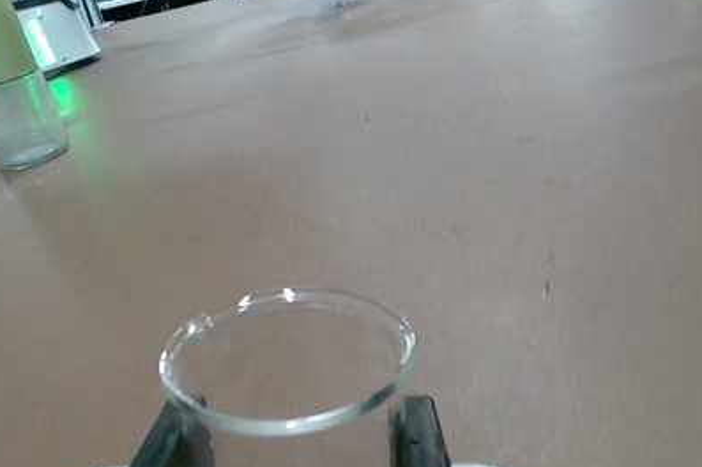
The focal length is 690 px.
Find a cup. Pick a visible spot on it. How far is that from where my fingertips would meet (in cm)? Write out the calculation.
Where the fingertips would meet: at (302, 427), depth ≈ 16.4 cm
Cup: at (282, 382), depth ≈ 17.0 cm
Ahead = object depth - fingertip depth = 17.0 - 16.4 = 0.6 cm
Right of the fingertips ≈ -0.5 cm
Down from the fingertips ≈ -0.9 cm
Straight-line distance = √(ahead² + right² + down²) = √(0.6² + (-0.5)² + (-0.9)²) = 1.2 cm
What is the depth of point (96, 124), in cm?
77.6
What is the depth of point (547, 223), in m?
0.344
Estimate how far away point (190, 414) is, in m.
0.134
